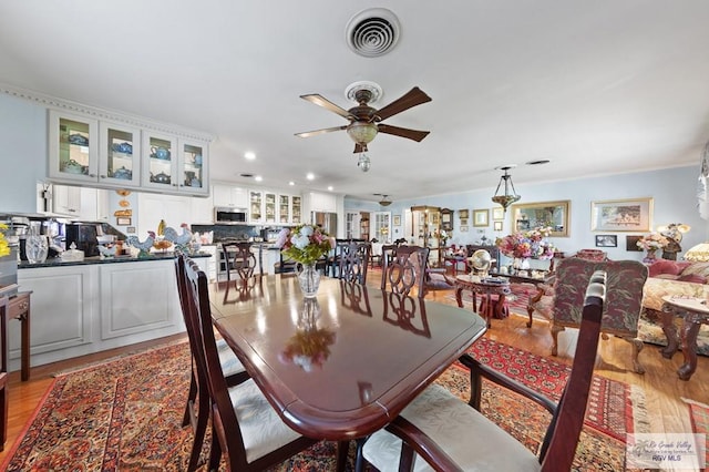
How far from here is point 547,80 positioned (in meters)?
1.98

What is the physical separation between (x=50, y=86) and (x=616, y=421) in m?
4.71

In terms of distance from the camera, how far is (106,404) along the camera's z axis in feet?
5.53

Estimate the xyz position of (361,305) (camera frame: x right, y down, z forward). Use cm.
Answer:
(4, 42, 156)

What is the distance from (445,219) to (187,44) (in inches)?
282

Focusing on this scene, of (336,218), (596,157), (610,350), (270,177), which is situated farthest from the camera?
(336,218)

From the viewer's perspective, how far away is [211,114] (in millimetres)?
2535

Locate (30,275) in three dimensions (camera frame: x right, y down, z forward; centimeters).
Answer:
(-266, 32, 210)

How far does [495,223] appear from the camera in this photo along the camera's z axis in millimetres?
6566

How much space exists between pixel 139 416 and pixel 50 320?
4.81ft

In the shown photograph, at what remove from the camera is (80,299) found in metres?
2.31

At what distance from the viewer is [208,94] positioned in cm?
217

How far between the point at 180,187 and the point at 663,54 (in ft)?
14.0

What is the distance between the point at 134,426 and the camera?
1510mm

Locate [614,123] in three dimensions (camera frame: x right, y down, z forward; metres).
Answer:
(2.77, -1.20, 2.73)

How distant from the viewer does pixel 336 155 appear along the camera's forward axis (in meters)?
3.90

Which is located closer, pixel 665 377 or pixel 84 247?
pixel 665 377

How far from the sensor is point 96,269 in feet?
7.81

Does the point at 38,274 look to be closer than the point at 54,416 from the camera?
No

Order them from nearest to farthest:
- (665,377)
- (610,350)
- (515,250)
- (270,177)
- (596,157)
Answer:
(665,377) → (610,350) → (515,250) → (596,157) → (270,177)

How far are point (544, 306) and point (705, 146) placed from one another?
3.31 meters

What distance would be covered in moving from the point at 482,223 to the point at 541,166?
2.48 m

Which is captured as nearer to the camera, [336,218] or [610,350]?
[610,350]
